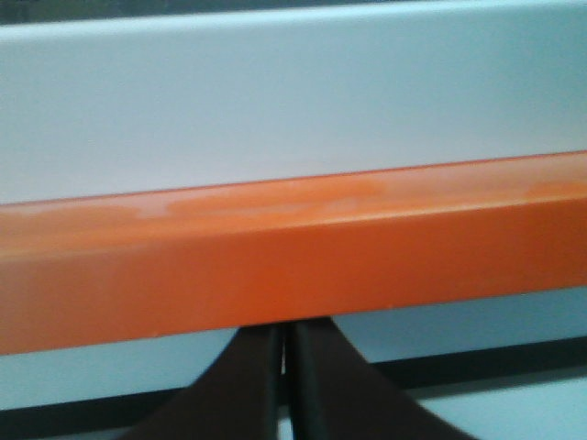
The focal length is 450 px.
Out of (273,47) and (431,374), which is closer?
(273,47)

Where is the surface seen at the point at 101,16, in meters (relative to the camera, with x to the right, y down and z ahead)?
(-0.043, -0.044, 0.111)

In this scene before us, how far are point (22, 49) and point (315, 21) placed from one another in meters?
0.059

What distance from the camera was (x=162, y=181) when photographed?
109 millimetres

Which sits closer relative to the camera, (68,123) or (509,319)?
(68,123)

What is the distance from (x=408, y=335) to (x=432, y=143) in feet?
0.219

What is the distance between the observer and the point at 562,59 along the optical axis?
0.345ft

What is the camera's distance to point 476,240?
0.314 ft

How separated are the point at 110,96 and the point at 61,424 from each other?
11.5 centimetres

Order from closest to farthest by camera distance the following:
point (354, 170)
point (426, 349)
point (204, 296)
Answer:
point (204, 296)
point (354, 170)
point (426, 349)

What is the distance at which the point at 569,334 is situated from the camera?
150mm

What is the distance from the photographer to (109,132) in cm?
10.2

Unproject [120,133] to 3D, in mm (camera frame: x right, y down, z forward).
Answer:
(-35, -15, 102)

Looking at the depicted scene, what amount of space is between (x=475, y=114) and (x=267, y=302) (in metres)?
0.067

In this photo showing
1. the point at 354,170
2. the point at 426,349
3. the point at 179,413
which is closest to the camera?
the point at 179,413

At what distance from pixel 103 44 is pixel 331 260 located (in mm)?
64

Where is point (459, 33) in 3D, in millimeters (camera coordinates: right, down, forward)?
(40, -37, 101)

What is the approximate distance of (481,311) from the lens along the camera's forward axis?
0.500 ft

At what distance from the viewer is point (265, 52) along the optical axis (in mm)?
97

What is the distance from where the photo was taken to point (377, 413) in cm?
6.4

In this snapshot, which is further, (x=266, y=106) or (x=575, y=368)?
(x=575, y=368)

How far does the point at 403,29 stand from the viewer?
99mm

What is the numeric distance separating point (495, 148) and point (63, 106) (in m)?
0.102
